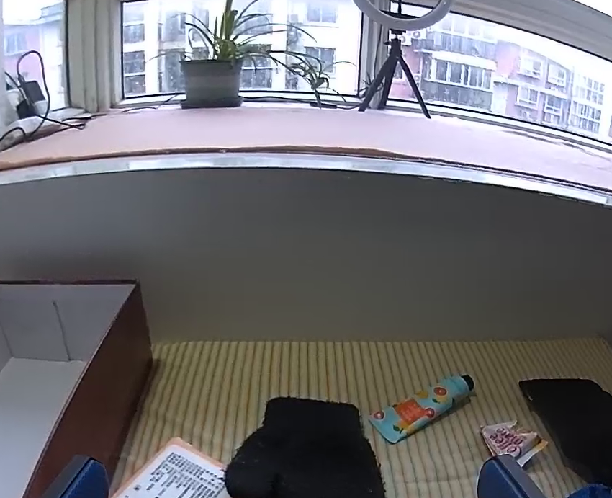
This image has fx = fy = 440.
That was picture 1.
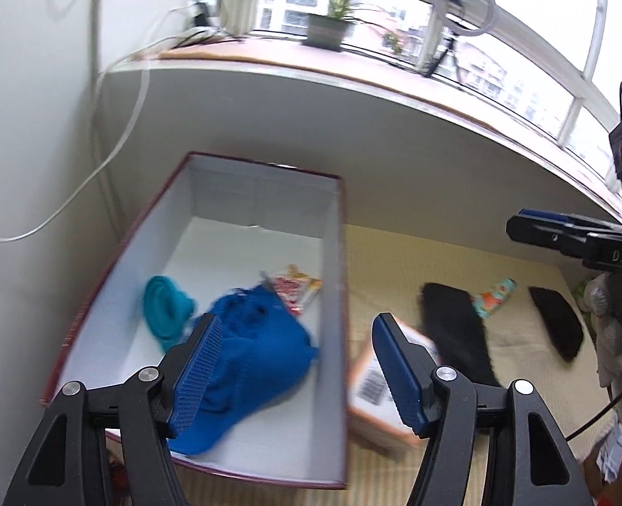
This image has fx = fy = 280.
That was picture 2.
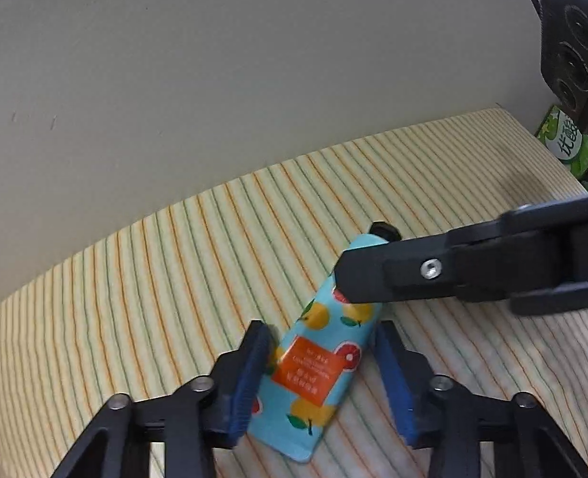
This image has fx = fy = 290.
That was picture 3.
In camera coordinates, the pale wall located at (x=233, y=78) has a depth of 12.1cm.
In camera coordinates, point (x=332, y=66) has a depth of 13.8cm.
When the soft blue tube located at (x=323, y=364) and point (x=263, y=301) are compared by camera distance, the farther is point (x=263, y=301).
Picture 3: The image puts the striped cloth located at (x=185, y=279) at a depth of 13.4cm.
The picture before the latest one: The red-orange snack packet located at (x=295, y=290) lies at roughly 30.3cm from the camera.
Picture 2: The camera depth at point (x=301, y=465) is 18.7cm.
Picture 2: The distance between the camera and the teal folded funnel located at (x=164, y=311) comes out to 23.0cm.
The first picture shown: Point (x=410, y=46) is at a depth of 102.8cm.
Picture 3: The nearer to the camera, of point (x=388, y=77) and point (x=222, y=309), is point (x=222, y=309).
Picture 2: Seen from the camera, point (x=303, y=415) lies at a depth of 22.0cm.
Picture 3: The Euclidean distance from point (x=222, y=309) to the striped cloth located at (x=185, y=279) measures 2.5cm.
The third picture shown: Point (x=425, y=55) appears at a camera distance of 15.2cm.
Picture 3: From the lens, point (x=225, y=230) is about 14.9cm away.
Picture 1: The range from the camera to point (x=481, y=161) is 47.7cm.
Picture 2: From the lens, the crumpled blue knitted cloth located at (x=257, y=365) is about 20.5cm away.
